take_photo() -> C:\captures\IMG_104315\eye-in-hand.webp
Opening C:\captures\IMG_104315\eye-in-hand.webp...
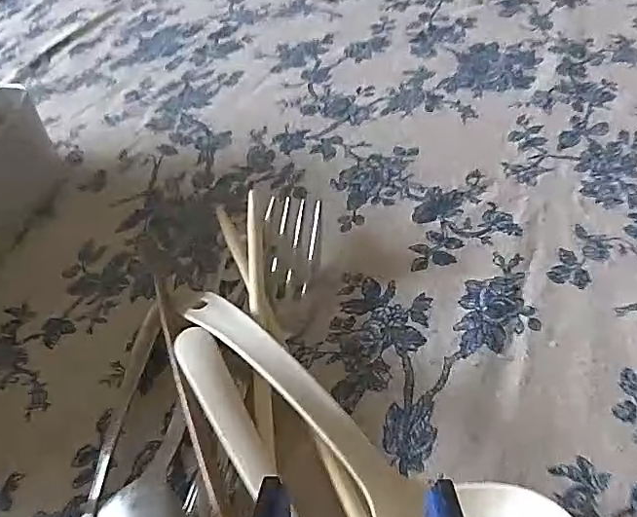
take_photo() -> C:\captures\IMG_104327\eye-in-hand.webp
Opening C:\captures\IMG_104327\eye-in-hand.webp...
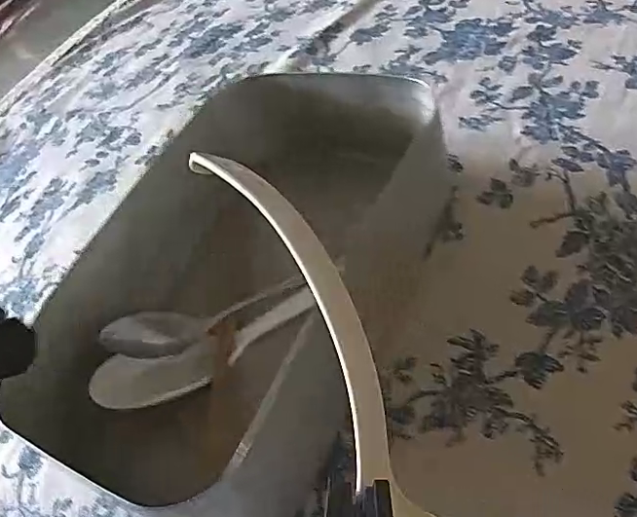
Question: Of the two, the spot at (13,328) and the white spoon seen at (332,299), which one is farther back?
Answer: spot at (13,328)

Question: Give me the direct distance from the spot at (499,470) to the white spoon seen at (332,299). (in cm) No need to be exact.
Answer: 10

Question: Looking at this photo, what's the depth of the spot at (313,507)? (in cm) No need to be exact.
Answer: 20

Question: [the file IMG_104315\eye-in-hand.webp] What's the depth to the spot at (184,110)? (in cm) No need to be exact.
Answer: 33

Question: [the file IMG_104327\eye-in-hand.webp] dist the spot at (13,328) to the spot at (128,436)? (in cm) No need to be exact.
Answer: 9

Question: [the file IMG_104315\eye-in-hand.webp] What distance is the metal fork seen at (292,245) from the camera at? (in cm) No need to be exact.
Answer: 24

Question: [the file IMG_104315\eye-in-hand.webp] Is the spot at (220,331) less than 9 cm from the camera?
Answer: no

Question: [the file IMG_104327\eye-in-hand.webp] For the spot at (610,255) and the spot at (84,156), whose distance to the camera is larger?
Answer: spot at (84,156)

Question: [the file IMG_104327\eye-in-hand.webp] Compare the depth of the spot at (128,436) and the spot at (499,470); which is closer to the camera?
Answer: spot at (499,470)

